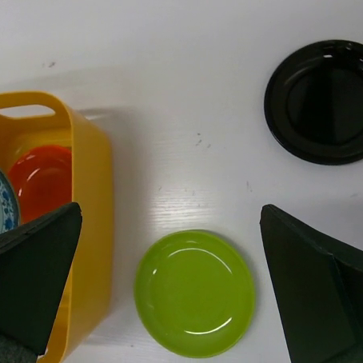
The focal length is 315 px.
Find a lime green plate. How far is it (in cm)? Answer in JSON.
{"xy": [195, 293], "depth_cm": 38.8}
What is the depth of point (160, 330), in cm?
39.0
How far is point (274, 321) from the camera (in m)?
0.37
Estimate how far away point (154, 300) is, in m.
0.40
